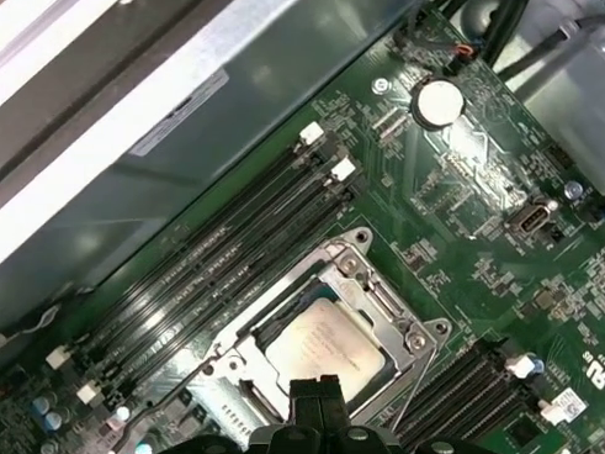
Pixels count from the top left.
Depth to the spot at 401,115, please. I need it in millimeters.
225 millimeters
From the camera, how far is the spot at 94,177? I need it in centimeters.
7.6 centimeters
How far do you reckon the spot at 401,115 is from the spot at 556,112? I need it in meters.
0.081 meters
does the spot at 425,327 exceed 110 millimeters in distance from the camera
yes
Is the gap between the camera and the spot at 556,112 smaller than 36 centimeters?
yes
